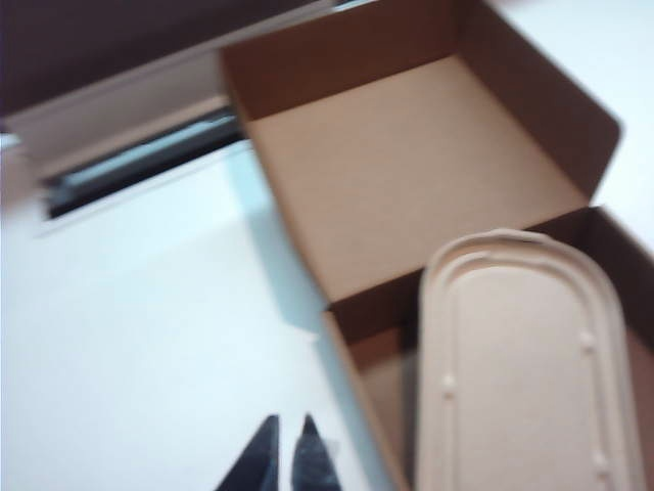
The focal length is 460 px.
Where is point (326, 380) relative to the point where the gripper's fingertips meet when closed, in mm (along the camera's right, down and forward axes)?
(3, 56, 233)

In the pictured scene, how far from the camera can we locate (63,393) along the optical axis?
0.343m

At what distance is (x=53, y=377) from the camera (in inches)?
13.80

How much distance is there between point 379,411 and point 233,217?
0.706 ft

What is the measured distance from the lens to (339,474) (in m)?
0.293

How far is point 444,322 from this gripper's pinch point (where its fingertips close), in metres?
0.211

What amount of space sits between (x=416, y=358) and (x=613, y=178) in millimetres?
246

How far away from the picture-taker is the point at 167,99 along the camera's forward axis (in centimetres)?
51.0

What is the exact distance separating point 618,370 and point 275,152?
0.921 feet

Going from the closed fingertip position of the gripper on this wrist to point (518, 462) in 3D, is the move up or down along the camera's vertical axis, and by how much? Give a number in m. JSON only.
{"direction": "down", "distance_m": 0.083}

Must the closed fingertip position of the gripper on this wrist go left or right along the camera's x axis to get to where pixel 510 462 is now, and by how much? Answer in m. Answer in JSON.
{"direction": "right", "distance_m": 0.107}

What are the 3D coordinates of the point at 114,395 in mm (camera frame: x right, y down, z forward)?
(-160, 108, 338)

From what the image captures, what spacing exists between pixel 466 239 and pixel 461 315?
0.049 meters

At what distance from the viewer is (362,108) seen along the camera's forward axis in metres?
0.392

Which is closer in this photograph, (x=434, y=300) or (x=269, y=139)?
(x=434, y=300)

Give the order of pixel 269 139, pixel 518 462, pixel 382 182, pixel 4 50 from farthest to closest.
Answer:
pixel 4 50 > pixel 269 139 > pixel 382 182 > pixel 518 462

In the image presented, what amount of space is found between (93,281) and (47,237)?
79 millimetres

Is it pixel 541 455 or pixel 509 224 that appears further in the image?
pixel 509 224

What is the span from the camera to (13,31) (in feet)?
1.376

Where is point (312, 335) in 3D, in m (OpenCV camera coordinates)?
(-0.018, 0.066, 0.348)

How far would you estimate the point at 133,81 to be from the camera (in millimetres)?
485

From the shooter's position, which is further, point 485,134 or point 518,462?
point 485,134

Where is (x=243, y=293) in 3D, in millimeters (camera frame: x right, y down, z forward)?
(-75, 38, 376)

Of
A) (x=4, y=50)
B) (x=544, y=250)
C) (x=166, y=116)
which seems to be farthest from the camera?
(x=166, y=116)

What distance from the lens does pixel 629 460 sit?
0.256 meters

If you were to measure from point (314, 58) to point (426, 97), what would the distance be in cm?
9.9

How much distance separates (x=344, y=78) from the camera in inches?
15.87
